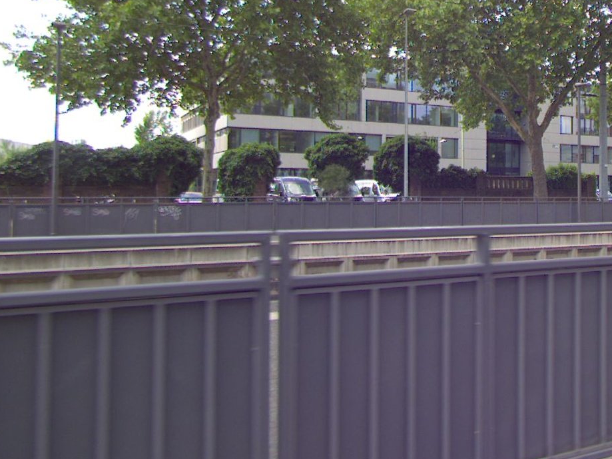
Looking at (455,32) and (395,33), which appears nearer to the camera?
(455,32)

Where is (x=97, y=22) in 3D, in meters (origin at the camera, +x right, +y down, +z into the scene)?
(-6.55, -6.44, 22.53)

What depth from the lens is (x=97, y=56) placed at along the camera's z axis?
923 inches

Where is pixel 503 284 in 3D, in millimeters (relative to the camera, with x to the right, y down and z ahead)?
(2041, 560, 6632)

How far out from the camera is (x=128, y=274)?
12.2 m

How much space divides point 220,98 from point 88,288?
770 inches

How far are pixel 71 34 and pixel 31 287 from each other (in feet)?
44.5

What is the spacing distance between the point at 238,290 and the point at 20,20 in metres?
17.0

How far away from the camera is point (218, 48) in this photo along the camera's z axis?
30.2 meters

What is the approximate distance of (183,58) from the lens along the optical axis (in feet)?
89.3

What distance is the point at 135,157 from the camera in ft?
111

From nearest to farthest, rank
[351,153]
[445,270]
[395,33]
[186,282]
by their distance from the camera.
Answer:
[186,282] → [445,270] → [395,33] → [351,153]

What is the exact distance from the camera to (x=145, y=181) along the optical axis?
113 feet

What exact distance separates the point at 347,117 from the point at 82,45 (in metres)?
51.7

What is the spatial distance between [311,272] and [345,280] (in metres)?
0.63

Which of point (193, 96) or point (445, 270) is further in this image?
point (193, 96)

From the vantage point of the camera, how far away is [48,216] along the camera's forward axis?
51.9ft

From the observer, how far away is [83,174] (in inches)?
1323

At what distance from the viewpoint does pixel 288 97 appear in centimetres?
3005

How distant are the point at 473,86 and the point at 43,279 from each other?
3082 cm

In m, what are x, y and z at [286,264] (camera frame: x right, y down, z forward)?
(-0.32, 0.65, 13.17)

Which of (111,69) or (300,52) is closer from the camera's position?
(111,69)

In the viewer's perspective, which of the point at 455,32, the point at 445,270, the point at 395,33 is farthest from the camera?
the point at 395,33
